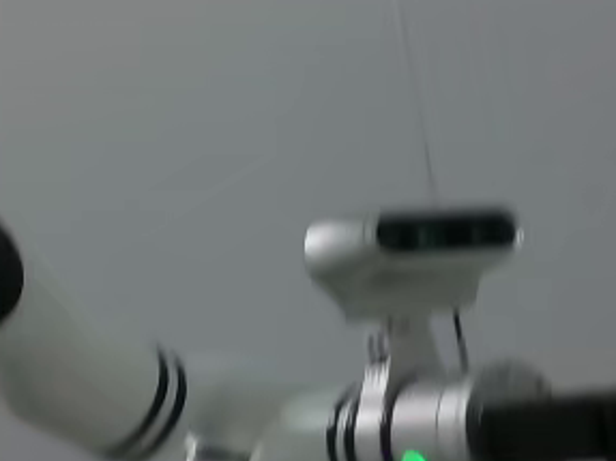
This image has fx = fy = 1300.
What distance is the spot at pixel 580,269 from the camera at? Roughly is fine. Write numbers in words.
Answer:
Eighty-four centimetres
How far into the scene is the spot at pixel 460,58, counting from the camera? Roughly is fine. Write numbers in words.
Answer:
Eighty-four centimetres
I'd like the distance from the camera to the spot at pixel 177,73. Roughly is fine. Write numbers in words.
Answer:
Eighty-five centimetres
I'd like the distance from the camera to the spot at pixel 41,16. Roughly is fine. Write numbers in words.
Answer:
Eighty-five centimetres
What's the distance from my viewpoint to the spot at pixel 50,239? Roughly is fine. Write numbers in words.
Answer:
Eighty-five centimetres
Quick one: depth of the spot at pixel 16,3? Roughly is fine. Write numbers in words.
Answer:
Eighty-five centimetres
